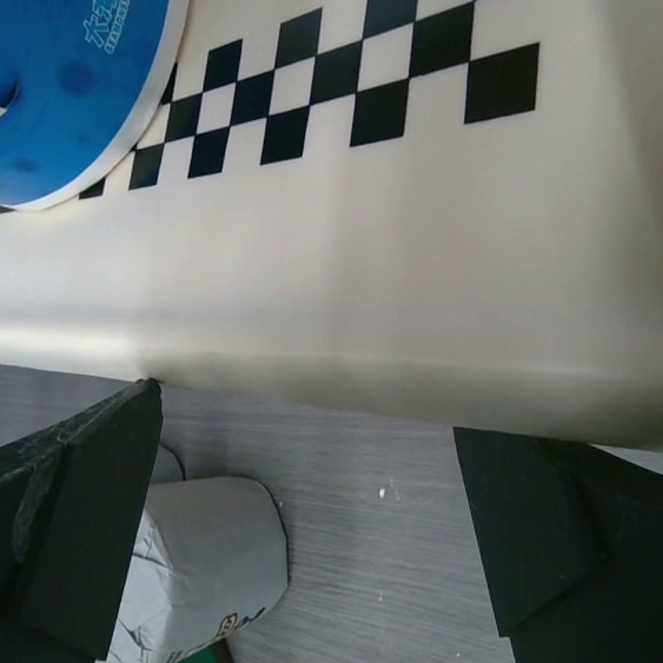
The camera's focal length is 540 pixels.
[request] Compared with panning right, does panning the camera left carry less or more chance of the grey roll blocking the middle of the view?
[reply] more
[request] Would a gripper nudging the grey roll straight to the image's closest side edge push it left or right?
[reply] left
